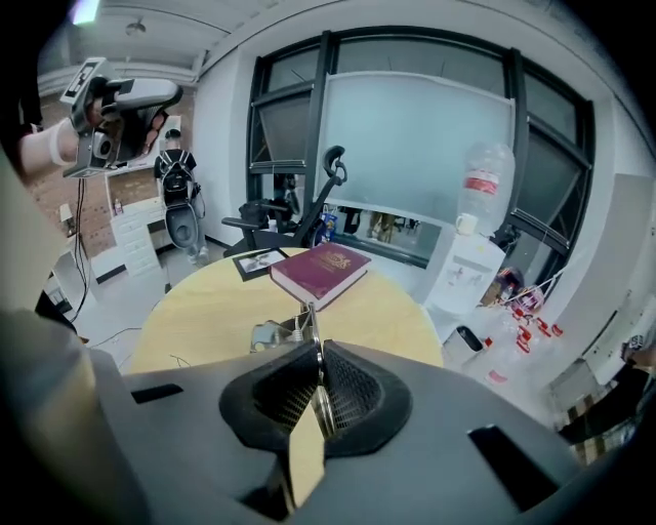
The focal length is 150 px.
Say whether the table seen at (195, 308) is located less than 10 cm from the camera that shot this.
a) Yes
b) No
Answer: b) No
Could you work out the distance between the spot at (213, 217) and the table seen at (195, 308)?
a) 124.1 cm
b) 42.1 cm
c) 72.2 cm
d) 213.2 cm
Answer: d) 213.2 cm
If I'm looking through this camera, how far away is the spot at (213, 217)?
a) 181.2 cm
b) 325.6 cm
c) 584.8 cm
Answer: a) 181.2 cm
dist the spot at (323, 159) to the spot at (193, 229)?
a) 234.3 cm
b) 147.7 cm
c) 589.6 cm
d) 371.7 cm
Answer: b) 147.7 cm
How far is the spot at (193, 229) from me, looking through this camera?
a) 129.5 cm
b) 78.9 cm
c) 212.6 cm
d) 48.0 cm
Answer: a) 129.5 cm
From the camera, how far is the spot at (323, 159)?
a) 46.6 cm
b) 72.8 cm
Answer: b) 72.8 cm
Which has more distance from the camera: the spot at (364, 266) or the spot at (238, 296)?
a) the spot at (238, 296)
b) the spot at (364, 266)
Answer: b) the spot at (364, 266)
